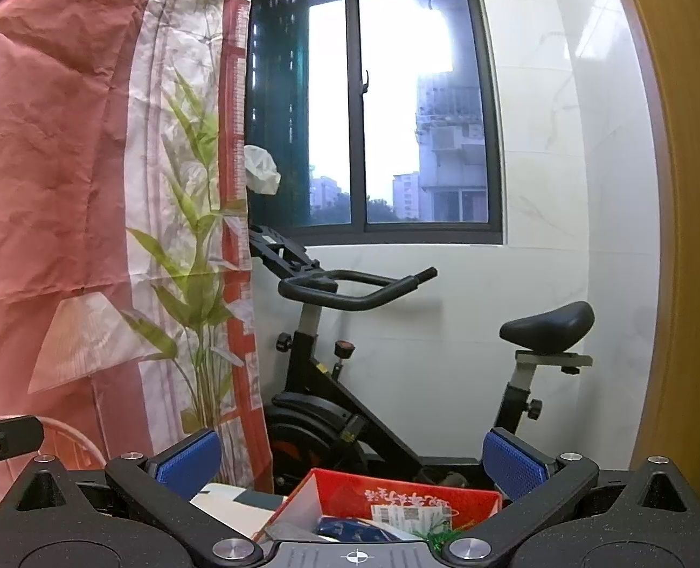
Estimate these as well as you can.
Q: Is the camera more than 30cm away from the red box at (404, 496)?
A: yes
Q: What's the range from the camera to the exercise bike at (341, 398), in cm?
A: 105.9cm
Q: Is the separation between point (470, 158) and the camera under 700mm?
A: no
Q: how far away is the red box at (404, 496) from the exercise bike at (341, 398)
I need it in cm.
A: 52.3cm
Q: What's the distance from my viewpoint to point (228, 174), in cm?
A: 86.7cm
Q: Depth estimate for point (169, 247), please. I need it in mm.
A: 689mm
